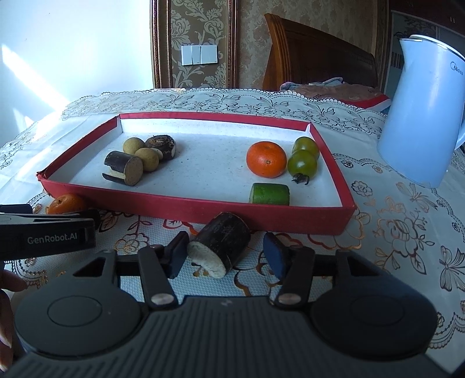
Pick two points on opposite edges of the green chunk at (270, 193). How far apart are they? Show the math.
Physical span ≈ 3.1 cm
Edge pixels: (250, 192), (289, 194)
Span in pixels = √((289 - 250)² + (194 - 192)²) = 39 px
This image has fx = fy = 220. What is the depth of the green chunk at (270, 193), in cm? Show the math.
Distance from the camera = focal length × physical span / span in pixels = 220 × 3.1 / 39 = 17.5 cm
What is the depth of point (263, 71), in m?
1.133
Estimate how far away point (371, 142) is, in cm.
34.5
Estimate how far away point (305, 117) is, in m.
0.417
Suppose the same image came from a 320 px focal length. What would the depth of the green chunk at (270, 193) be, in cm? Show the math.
Distance from the camera = focal length × physical span / span in pixels = 320 × 3.1 / 39 = 25.4 cm
